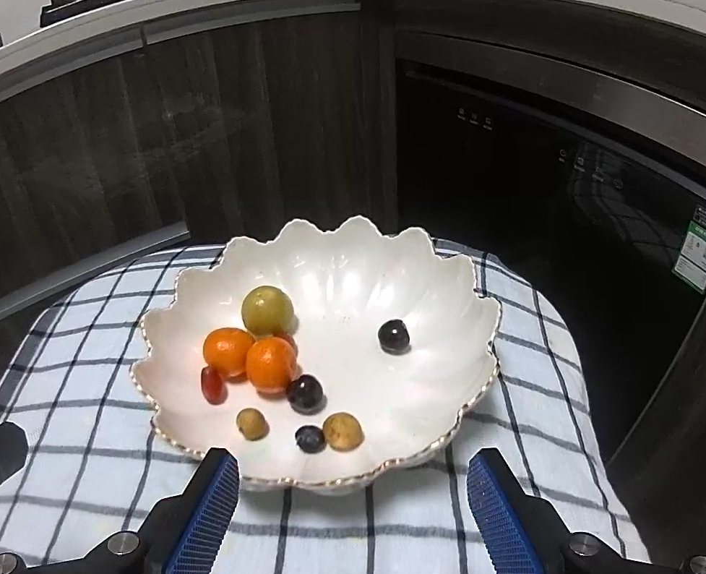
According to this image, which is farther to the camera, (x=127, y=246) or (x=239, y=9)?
(x=127, y=246)

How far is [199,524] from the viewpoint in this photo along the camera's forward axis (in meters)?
0.08

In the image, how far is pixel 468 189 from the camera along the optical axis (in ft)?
2.23

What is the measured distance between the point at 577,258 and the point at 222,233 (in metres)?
0.58

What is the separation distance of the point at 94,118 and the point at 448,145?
55.0cm

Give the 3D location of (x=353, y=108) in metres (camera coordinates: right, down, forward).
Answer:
(0.001, -0.328, 0.770)

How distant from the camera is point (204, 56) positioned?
592 mm

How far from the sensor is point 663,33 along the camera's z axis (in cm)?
30.0

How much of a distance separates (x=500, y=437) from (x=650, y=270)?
0.29 m

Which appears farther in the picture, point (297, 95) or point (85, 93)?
point (297, 95)

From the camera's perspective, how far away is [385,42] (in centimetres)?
70.3

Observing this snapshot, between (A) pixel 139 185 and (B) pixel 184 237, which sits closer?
(A) pixel 139 185

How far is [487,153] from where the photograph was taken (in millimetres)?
609

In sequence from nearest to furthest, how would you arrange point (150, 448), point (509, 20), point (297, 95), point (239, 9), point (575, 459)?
point (575, 459) → point (150, 448) → point (509, 20) → point (239, 9) → point (297, 95)

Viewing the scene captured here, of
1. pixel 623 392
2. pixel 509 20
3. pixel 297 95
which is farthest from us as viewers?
pixel 297 95

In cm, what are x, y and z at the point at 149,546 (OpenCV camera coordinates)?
(-4.0, 4.9, 6.9)

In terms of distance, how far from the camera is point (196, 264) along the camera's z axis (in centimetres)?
51.8

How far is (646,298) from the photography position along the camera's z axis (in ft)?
1.44

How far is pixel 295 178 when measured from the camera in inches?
31.10

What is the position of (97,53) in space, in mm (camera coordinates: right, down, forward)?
(-364, -349, 503)

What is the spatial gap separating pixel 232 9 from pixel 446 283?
0.53 metres

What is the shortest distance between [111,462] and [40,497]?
0.08 m

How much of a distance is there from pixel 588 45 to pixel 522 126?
0.16m
